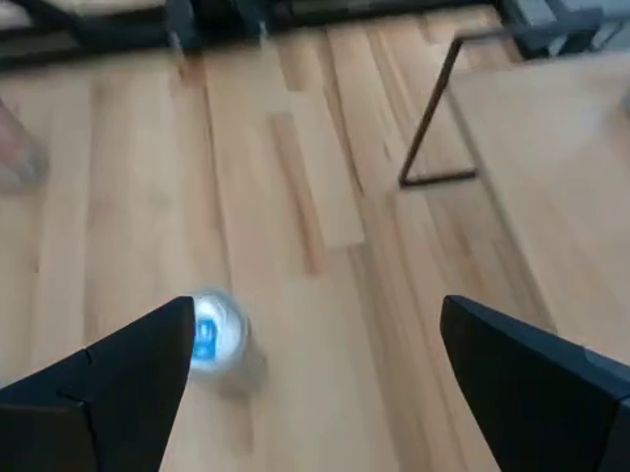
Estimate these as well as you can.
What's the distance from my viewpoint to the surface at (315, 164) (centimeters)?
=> 46.1 centimeters
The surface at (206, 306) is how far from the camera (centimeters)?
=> 25.1 centimeters
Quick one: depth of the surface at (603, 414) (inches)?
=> 2.5 inches
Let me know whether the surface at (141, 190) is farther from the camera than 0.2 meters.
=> Yes
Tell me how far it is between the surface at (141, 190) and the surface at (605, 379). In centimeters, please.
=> 44.0 centimeters
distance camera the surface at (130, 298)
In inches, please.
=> 15.2 inches
